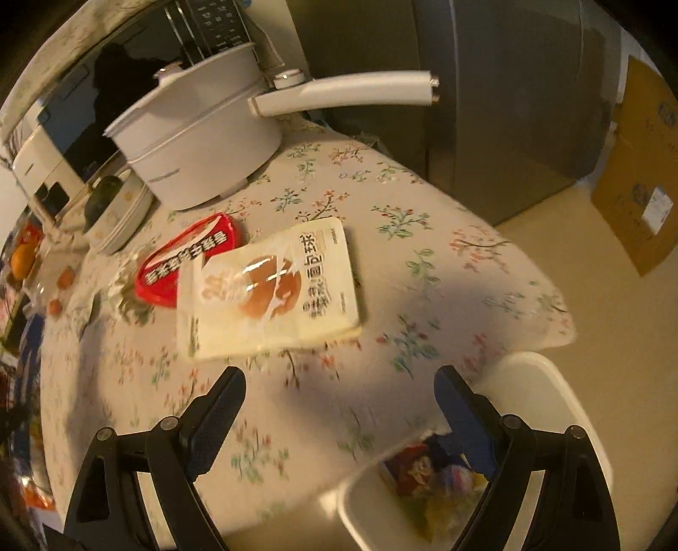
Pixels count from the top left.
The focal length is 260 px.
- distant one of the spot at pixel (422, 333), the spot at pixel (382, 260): the spot at pixel (382, 260)
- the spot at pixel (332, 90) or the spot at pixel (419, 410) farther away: the spot at pixel (332, 90)
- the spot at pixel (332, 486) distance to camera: 5.2 in
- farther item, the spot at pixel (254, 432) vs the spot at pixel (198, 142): the spot at pixel (198, 142)
